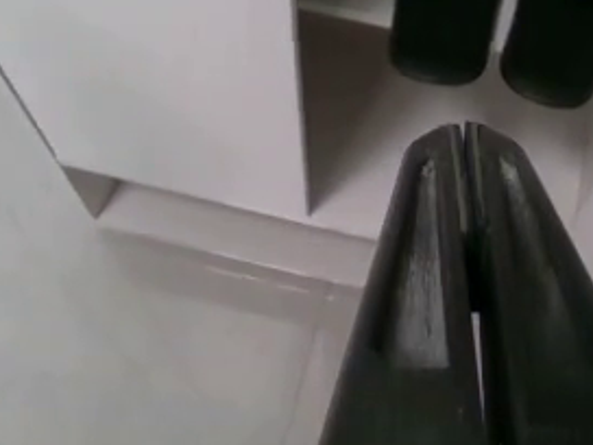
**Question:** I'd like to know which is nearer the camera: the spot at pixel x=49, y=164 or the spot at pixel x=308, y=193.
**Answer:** The spot at pixel x=308, y=193, I think.

